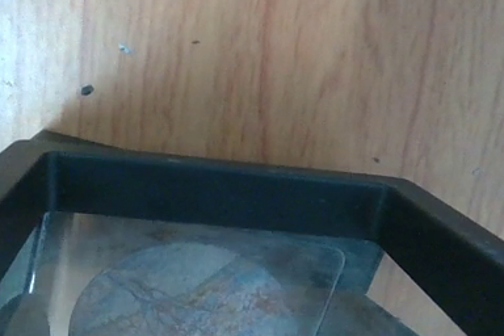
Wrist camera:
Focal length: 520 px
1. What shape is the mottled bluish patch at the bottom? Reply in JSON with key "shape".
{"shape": "round"}
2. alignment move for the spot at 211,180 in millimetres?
4 millimetres right; 29 millimetres up
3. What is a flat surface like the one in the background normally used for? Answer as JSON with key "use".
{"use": "placing things on"}
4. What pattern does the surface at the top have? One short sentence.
It has a streaky brown wood-grain pattern.
